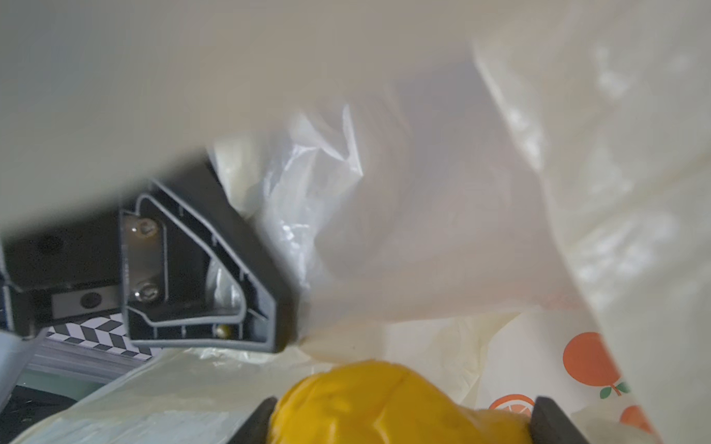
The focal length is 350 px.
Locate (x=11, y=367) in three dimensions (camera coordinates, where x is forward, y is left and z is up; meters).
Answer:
(0.246, 0.213, -0.085)

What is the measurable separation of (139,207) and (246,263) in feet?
0.159

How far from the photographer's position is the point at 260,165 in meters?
0.100

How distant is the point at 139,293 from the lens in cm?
12.1

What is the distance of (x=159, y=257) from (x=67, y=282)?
5.1 centimetres

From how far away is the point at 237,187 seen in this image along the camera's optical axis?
0.103 metres

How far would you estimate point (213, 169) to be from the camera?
11.9 cm

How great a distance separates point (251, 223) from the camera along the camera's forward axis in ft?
0.338

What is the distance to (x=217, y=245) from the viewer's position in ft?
0.331

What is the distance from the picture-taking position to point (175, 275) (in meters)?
0.120

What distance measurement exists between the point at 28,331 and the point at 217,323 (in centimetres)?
9.1

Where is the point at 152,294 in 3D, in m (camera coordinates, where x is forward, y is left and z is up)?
(0.123, 0.066, -0.023)

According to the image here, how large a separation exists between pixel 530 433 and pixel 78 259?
0.526 ft

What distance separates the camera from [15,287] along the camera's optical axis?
0.454ft
